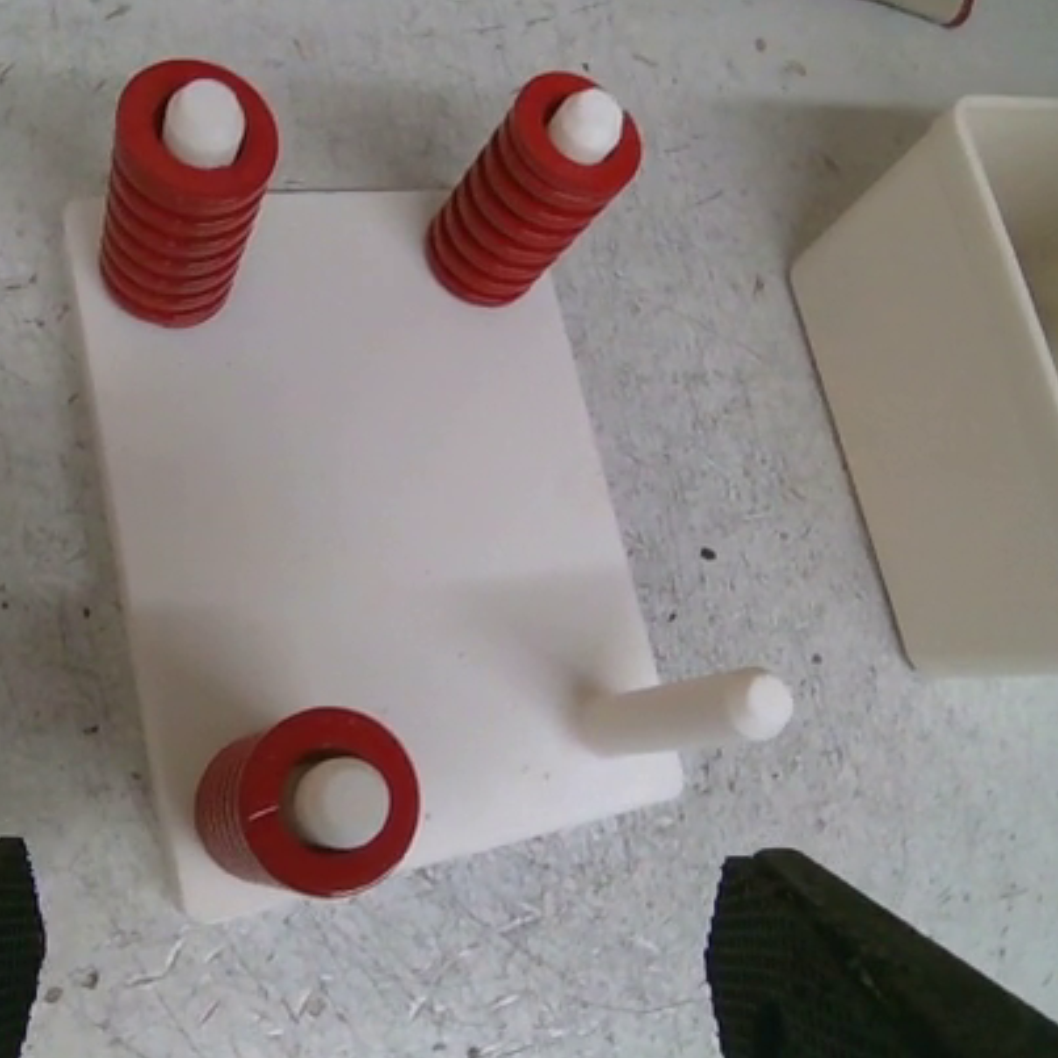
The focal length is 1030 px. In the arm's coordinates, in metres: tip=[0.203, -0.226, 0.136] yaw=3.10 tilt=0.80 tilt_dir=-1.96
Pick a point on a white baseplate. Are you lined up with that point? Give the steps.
White baseplate: at (358, 505)
Going straight down, the gripper lands at: (189, 885)
Gap right in the picture ≈ 0.033 m
Gap up in the picture ≈ 0.082 m
Picture right, in the arm's axes = (cos(yaw), sin(yaw)) = (cos(3.10), sin(3.10)) = (-0.999, 0.042)
Picture up, in the arm's axes = (-sin(yaw), cos(yaw)) = (-0.042, -0.999)
Move = gap right · picture right + gap up · picture up = 0.033 · (-0.999, 0.042) + 0.082 · (-0.042, -0.999) = (-0.036, -0.081) m
Target = tip + move = (0.203, -0.226) + (-0.036, -0.081) = (0.167, -0.307) m
Distance to move = √((-0.036)² + (-0.081)²) = 0.089 m
Lined up (within 0.02 m)? 0.089 ≥ 0.02, so no
